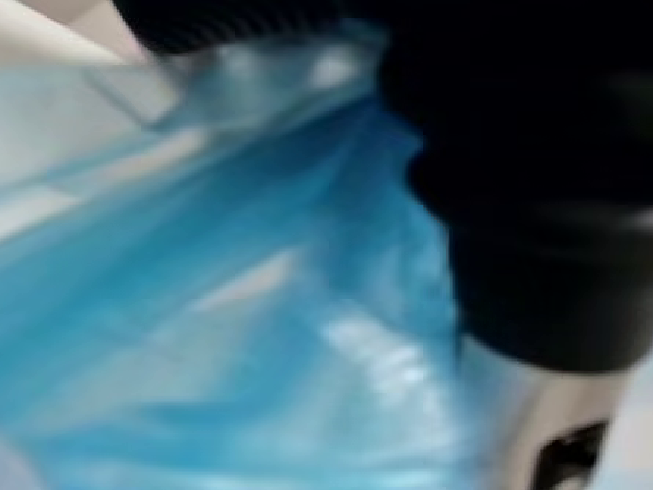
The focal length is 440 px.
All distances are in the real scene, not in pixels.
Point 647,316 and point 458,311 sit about 2.7 cm from each other.
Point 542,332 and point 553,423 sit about 2.8 cm from each other.
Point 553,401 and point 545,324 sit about 2.0 cm from each other.
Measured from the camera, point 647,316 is 6.2 cm away.
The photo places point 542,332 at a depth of 6.6 cm.
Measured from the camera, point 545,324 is 6.5 cm away.
